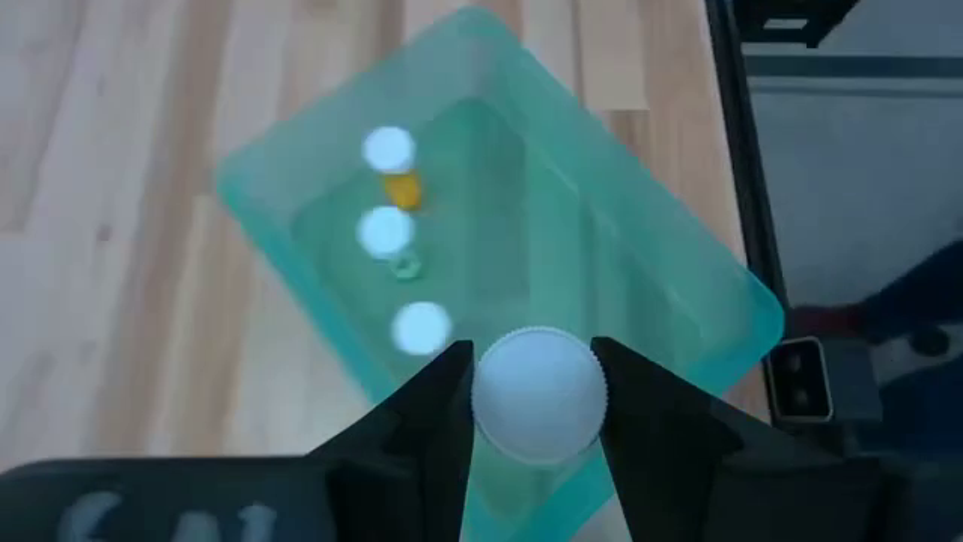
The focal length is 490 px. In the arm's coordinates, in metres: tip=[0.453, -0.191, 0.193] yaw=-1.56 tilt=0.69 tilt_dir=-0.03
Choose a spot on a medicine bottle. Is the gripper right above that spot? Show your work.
Medicine bottle: at (540, 395)
Spot straight below the gripper: (531, 360)
Gap right in the picture ≈ 0.000 m
Gap up in the picture ≈ -0.009 m
Picture right, in the arm's axes = (cos(yaw), sin(yaw)) = (cos(-1.56), sin(-1.56)) = (0.011, -1.000)
Picture up, in the arm's axes = (-sin(yaw), cos(yaw)) = (1.000, 0.011)
Move = gap right × picture right + gap up × picture up = 0.000 × (0.011, -1.000) + (-0.009) × (1.000, 0.011) = (-0.009, 0.000) m
Target = tip + move = (0.453, -0.191) + (-0.009, 0.000) = (0.444, -0.191) m
Distance to move = √((-0.009)² + 0.000²) = 0.009 m
Lined up (within 0.02 m)? 0.009 < 0.02, so yes
